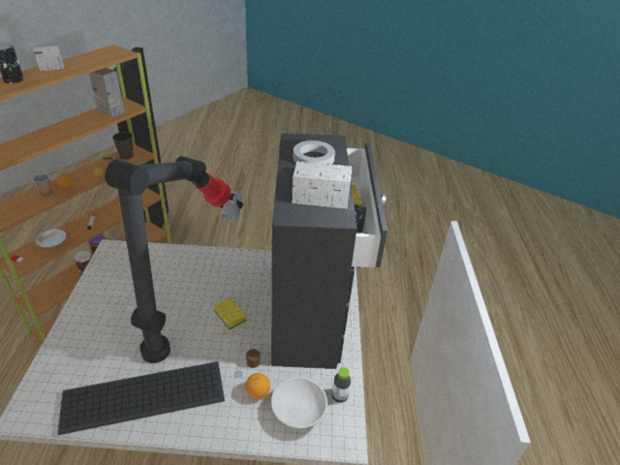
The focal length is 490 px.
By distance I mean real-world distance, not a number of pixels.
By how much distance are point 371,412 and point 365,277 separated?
80.1cm

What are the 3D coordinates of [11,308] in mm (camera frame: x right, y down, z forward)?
(-1479, 377, 2338)

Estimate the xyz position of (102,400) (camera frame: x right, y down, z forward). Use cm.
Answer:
(-56.6, 45.8, 130.0)

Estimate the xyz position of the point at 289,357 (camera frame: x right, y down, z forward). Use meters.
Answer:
(-0.062, 0.365, 1.415)

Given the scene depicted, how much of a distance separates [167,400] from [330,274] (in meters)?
0.577

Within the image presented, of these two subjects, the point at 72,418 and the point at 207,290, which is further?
the point at 207,290

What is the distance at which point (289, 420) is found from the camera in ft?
4.273

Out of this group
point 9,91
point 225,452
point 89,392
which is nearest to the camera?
point 225,452

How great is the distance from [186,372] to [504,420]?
0.847m

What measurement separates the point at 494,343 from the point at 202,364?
2.675 feet

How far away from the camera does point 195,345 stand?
1483 millimetres

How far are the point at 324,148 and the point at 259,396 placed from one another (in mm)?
705

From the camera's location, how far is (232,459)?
6.026 ft

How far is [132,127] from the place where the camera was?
7.564ft

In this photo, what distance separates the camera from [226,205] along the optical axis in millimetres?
1623

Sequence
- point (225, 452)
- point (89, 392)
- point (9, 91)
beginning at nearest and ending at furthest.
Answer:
point (225, 452) < point (89, 392) < point (9, 91)

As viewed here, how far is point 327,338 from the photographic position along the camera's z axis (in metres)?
1.359

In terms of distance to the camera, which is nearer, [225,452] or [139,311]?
[225,452]

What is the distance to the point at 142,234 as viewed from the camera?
1.178m

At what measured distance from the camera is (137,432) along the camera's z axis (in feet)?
4.116

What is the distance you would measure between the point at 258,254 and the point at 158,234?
86.6 cm

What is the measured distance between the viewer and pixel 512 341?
2372 millimetres
